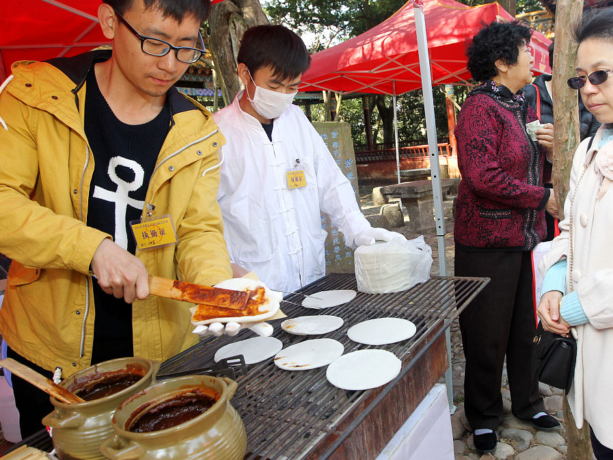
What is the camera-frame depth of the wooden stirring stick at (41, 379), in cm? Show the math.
Opposite edges: (2, 359), (78, 403)
Real size across the line of sight ≈ 18.3 cm
Size in pixels = √((78 − 2)² + (403 − 359)²) = 88 px
Focal length ≈ 460 px
Distance from the camera = focal length × real size ÷ size in pixels = 460 × 18.3 ÷ 88 = 95.7 cm
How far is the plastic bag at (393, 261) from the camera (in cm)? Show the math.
Opposite edges: (354, 263), (432, 263)
Real size across the line of sight ≈ 34.7 cm
Size in pixels = 432 − 354 = 78 px
Distance from the camera = focal length × real size ÷ size in pixels = 460 × 34.7 ÷ 78 = 204.6 cm
